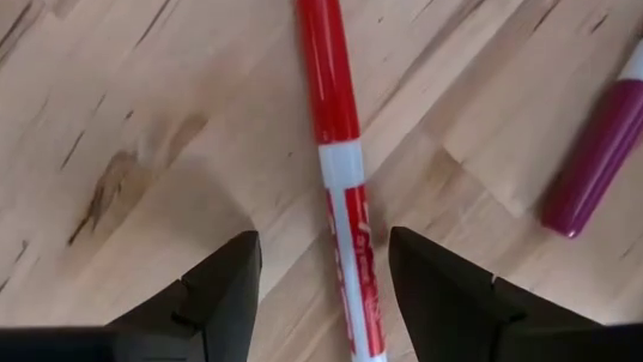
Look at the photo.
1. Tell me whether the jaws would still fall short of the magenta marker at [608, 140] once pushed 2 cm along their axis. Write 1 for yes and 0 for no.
0
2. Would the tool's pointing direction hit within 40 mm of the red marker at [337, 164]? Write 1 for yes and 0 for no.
1
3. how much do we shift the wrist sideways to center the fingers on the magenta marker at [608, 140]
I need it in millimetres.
77 mm right, approximately.
